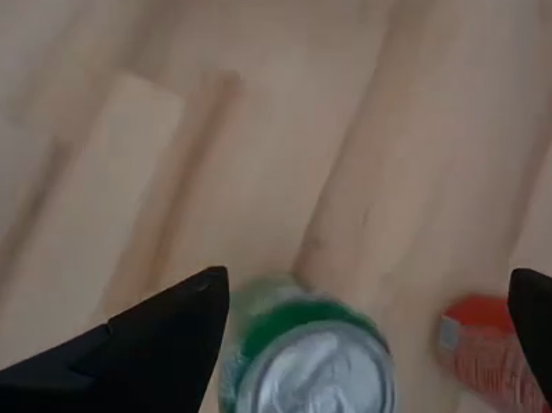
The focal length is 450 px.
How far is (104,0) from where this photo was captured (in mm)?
265

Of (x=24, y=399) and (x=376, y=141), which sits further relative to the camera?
(x=376, y=141)

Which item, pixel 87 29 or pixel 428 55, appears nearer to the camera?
pixel 87 29

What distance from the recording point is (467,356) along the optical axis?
0.786 ft

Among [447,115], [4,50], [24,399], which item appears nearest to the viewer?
[24,399]

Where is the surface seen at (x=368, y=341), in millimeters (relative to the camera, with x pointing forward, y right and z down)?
(150, 31, 46)

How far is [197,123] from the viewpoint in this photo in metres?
0.269

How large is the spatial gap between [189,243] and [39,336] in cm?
9.0

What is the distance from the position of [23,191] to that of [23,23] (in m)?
0.091

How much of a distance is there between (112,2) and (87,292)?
6.36 inches

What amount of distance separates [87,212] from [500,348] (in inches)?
8.99

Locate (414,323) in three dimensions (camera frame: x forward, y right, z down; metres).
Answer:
(0.279, 0.088, 0.074)

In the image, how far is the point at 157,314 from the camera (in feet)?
0.263

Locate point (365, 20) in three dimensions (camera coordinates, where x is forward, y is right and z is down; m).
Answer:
(0.284, 0.057, -0.119)

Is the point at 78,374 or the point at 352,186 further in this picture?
the point at 352,186

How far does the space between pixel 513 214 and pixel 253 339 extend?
0.218 m

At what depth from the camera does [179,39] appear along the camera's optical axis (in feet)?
0.885

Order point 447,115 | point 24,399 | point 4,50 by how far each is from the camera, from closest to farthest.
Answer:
point 24,399, point 4,50, point 447,115

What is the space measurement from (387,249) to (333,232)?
0.122 feet

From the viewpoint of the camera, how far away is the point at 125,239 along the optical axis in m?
0.261

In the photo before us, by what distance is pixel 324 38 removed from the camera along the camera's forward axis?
0.921ft

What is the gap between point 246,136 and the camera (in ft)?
0.892

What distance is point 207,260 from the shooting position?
0.266 meters
